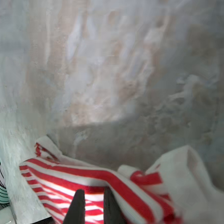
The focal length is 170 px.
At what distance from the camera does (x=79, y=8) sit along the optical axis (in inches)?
4.65

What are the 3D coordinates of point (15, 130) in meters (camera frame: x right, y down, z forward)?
(-0.188, 0.033, 0.317)

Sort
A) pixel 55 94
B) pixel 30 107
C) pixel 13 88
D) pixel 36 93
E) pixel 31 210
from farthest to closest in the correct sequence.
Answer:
pixel 31 210, pixel 13 88, pixel 30 107, pixel 36 93, pixel 55 94

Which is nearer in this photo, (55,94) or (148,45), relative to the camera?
(148,45)

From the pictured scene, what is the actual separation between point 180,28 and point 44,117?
17.7cm

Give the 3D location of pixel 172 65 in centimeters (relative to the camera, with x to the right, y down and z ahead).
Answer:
(2.8, -2.1, 8.4)

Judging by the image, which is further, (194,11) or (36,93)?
(36,93)

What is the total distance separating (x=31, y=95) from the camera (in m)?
0.222

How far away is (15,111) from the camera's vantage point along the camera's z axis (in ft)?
0.975

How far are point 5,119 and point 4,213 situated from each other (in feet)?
1.165

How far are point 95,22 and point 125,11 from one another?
2.5 centimetres

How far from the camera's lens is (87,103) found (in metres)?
0.138

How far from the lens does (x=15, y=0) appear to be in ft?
0.634

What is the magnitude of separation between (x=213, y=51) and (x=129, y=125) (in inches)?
2.30

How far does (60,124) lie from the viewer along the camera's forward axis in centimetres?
17.9

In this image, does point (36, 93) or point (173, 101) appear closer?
point (173, 101)

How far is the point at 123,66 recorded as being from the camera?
104 millimetres

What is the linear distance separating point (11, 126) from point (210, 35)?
1.205 ft

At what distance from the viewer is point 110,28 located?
10.4 centimetres

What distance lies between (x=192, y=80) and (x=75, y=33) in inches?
3.59

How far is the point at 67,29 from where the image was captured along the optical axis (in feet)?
0.437

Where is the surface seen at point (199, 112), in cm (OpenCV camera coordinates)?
(3.8, 0.0, 8.1)

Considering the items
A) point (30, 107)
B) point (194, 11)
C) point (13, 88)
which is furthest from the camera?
point (13, 88)
